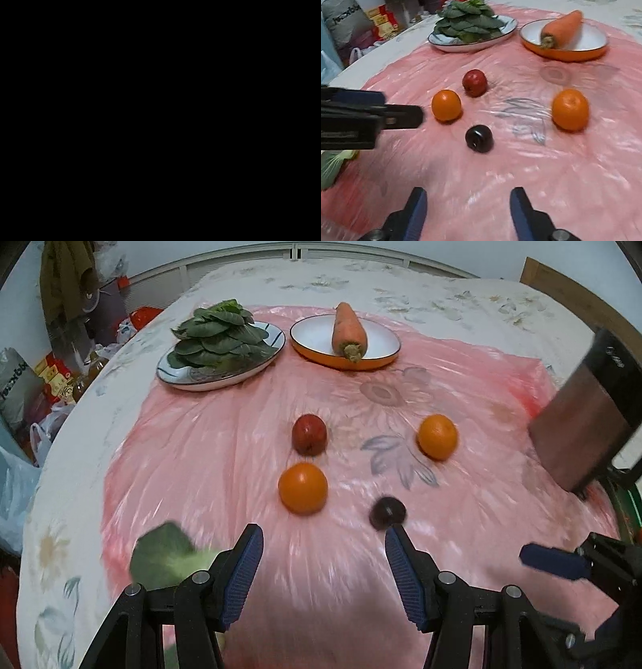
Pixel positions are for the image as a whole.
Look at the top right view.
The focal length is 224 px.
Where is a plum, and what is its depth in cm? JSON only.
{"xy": [479, 138], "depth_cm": 22.2}
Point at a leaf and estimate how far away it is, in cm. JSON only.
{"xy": [329, 168], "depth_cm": 24.4}
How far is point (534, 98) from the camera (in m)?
0.269
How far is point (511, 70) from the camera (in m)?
0.317
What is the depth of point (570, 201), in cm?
16.6
